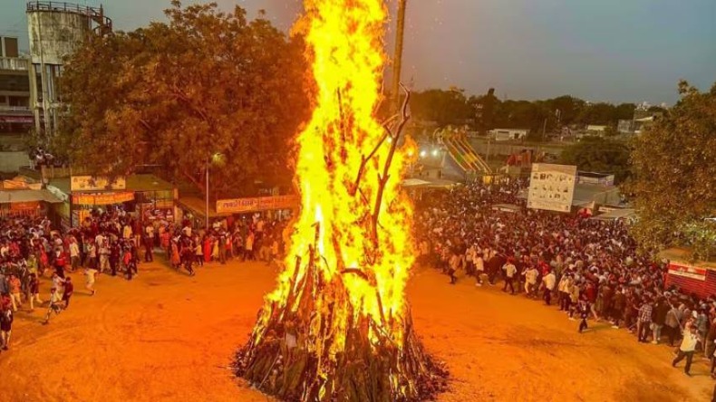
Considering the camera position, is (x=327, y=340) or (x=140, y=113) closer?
(x=327, y=340)

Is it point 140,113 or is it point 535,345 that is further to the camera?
point 140,113

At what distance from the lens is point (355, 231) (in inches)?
451

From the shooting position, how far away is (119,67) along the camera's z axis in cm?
2302

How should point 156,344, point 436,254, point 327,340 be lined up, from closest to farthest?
point 327,340, point 156,344, point 436,254

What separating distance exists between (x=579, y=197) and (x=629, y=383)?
24536 mm

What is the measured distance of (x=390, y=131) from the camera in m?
10.8

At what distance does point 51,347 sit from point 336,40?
33.5 feet

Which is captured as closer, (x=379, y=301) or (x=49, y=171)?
(x=379, y=301)

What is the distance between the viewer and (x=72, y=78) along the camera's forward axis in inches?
935

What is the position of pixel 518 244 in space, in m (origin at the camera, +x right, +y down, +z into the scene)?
(7.32, 1.96, 23.30)

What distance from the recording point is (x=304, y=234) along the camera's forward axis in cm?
1220

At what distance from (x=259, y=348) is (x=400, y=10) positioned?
8.56 meters

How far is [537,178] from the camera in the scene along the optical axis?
29172 mm

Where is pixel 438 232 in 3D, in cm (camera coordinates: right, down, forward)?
(379, 148, 2420)

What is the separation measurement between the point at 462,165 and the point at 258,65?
2692 cm

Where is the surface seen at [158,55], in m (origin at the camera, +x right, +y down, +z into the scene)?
(-8.53, -6.21, 21.84)

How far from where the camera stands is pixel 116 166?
75.9 ft

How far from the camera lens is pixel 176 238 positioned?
20328 mm

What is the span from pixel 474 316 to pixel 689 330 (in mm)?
5955

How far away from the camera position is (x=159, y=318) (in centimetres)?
1512

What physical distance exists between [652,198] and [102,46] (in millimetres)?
23518

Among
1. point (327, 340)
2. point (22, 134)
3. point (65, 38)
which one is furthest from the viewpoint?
point (22, 134)
